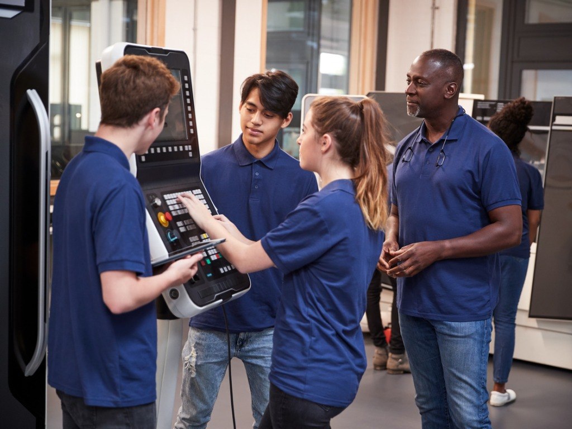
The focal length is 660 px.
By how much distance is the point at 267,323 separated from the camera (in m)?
1.99

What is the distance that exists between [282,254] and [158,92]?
1.53 ft

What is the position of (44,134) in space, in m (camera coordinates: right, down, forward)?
(-0.61, -0.20, 1.66)

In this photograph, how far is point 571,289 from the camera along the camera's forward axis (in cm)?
394

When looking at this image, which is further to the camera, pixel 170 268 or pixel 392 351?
pixel 392 351

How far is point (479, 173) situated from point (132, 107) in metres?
1.09

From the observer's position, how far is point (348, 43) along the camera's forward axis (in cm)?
647

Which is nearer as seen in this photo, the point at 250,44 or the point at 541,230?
the point at 541,230

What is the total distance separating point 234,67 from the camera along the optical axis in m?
5.23

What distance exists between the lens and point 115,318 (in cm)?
132

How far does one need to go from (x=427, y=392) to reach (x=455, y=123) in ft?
2.81

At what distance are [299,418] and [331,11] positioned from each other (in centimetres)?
541

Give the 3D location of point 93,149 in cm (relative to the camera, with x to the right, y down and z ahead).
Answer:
(-38, -13, 131)

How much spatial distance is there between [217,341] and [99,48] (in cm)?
309

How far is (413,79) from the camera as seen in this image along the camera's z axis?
207 centimetres

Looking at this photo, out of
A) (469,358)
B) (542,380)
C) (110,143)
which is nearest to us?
(110,143)

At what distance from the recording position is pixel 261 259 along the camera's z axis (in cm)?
157

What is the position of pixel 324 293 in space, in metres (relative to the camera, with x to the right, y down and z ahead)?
(0.09, 0.18, 1.54)

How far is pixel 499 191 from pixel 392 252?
1.20 feet

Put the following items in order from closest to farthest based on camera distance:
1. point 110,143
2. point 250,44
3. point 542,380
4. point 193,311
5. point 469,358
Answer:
point 110,143
point 193,311
point 469,358
point 542,380
point 250,44

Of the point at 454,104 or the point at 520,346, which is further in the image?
the point at 520,346

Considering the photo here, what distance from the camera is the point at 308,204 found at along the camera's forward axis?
1.53 metres

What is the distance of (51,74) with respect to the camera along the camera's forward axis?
4.16 m
